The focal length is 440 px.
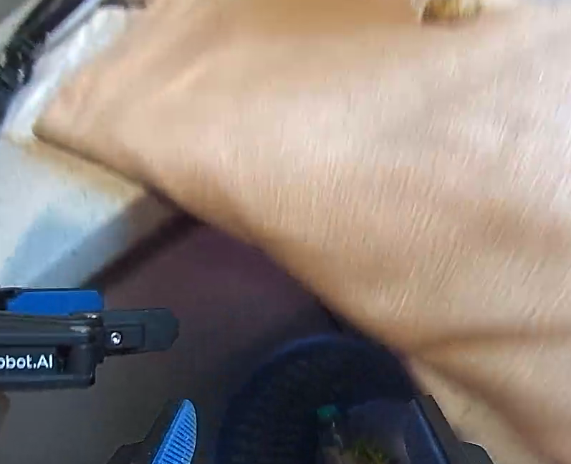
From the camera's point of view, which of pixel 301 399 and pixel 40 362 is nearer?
pixel 40 362

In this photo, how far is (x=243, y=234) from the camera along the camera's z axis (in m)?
0.182

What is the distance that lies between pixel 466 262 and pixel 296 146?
3.63 inches

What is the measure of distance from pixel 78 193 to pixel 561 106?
0.274 m

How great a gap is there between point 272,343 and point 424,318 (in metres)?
0.358

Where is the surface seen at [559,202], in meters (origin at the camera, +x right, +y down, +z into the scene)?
(0.091, -0.012, 0.127)

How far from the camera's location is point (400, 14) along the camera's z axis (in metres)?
0.230

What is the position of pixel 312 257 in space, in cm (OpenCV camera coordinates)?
(1.0, 0.9, 16.1)

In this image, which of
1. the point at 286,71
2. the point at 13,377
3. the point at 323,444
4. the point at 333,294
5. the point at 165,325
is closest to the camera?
the point at 13,377

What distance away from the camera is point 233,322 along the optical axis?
40.8cm

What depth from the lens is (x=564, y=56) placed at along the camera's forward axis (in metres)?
0.170

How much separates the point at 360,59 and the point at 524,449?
0.192m

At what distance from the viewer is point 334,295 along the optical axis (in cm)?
15.4

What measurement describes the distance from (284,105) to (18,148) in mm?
274

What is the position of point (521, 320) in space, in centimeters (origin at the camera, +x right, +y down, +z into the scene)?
(7.0, 2.5, 11.6)

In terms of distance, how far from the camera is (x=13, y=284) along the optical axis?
25.1cm

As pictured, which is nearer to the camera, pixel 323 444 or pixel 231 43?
pixel 231 43

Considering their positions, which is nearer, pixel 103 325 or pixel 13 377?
pixel 13 377

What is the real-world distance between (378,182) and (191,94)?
0.133m

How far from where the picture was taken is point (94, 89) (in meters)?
0.290

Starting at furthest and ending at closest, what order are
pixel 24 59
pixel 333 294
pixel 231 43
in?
pixel 24 59 > pixel 231 43 > pixel 333 294

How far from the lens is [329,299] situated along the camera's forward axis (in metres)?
0.155

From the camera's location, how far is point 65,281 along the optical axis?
24.8 centimetres
